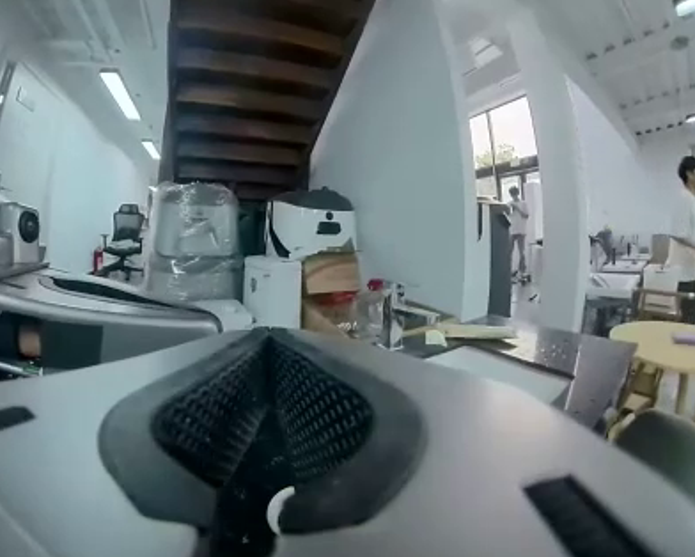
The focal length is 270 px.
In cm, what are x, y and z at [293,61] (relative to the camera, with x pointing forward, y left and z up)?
(151.5, 31.0, 156.8)

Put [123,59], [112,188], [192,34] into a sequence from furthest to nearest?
[112,188] > [123,59] > [192,34]

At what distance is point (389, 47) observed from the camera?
1.32 metres

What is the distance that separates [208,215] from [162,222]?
28.0 cm

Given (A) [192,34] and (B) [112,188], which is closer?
(A) [192,34]

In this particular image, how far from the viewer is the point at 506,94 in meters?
4.76

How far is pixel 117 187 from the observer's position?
320.8cm

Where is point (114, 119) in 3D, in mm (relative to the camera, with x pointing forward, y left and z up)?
(2397, 3286, 2159)

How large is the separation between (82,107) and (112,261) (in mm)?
2507

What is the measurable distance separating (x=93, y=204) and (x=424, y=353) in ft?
13.38

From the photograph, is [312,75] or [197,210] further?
[312,75]

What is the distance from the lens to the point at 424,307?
4.726 feet

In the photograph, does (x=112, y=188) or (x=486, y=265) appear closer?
(x=486, y=265)

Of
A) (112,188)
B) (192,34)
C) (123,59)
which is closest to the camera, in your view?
(192,34)

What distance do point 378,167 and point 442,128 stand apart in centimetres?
51.2

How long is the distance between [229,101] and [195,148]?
0.60 meters

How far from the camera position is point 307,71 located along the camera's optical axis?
1587 mm

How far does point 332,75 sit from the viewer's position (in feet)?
5.46

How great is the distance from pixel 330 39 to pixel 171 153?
5.346ft

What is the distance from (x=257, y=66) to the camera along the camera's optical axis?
1.40m

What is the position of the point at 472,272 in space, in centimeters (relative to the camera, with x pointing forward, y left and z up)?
(128.4, -58.2, 1.1)

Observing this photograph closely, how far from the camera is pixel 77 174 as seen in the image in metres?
1.89

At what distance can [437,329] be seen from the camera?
0.82 meters
